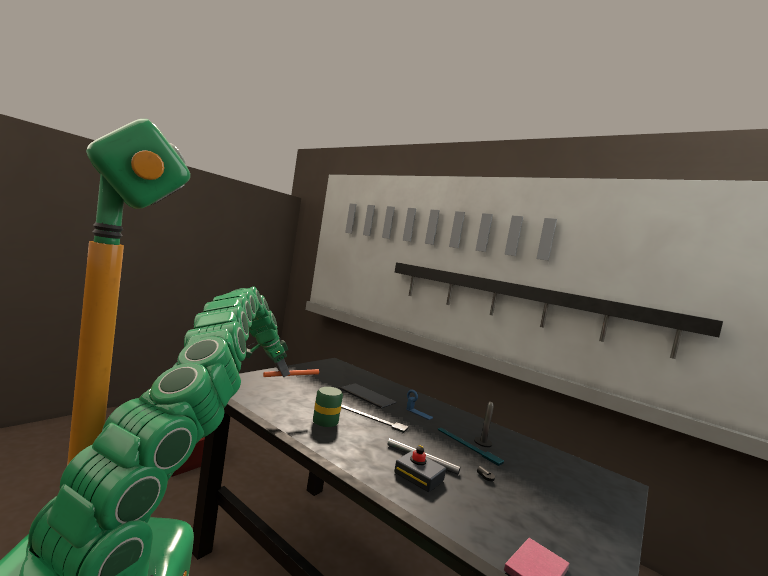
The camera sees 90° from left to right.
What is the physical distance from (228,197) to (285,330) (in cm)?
145.4

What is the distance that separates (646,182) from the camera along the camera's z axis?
6.744 ft

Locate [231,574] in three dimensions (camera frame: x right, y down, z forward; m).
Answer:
(-0.663, 1.245, 1.673)

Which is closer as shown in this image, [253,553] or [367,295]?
[253,553]

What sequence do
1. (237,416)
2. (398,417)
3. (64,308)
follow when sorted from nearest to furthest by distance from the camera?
(237,416) < (398,417) < (64,308)

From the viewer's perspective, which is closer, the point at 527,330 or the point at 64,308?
the point at 527,330

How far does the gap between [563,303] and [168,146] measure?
2.110 meters

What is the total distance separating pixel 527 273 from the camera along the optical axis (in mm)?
2412

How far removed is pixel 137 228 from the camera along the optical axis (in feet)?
9.260

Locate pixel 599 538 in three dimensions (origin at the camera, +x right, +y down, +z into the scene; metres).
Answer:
(0.590, 0.686, 1.054)

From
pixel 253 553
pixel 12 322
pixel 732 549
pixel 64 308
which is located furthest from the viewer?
pixel 64 308

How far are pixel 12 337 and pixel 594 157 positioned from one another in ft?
12.346

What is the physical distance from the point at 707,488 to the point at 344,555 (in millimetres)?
1898

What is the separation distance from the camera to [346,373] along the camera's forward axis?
6.819 feet

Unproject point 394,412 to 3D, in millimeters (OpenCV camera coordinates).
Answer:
(46, 540, 1669)

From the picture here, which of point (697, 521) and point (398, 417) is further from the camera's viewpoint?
point (697, 521)

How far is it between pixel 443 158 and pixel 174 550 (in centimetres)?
284.0

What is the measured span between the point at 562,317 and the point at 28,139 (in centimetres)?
333.9

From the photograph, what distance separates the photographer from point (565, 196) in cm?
229.3

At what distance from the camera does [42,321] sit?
2.491 meters

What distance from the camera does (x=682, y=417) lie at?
1.907 m

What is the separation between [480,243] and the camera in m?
2.556

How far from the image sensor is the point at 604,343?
2.151 meters
